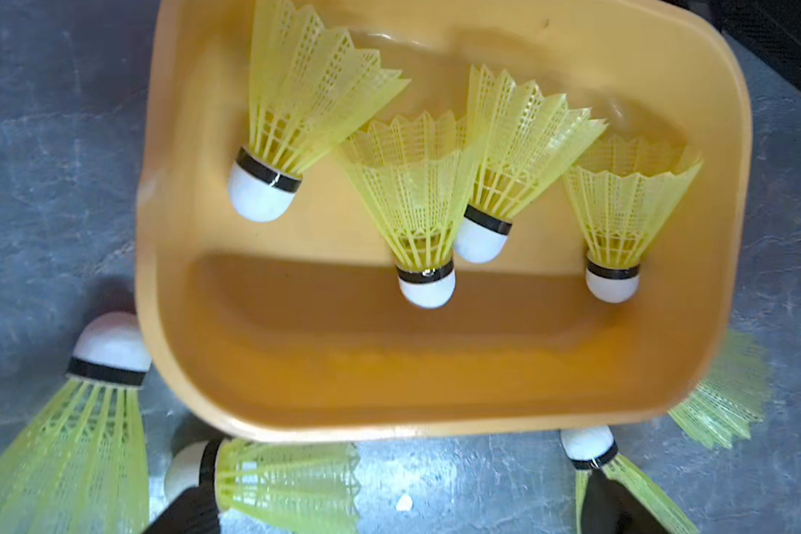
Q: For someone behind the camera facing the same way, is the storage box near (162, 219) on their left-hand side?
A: Yes.
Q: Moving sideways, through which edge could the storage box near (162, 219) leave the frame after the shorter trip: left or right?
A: Left.
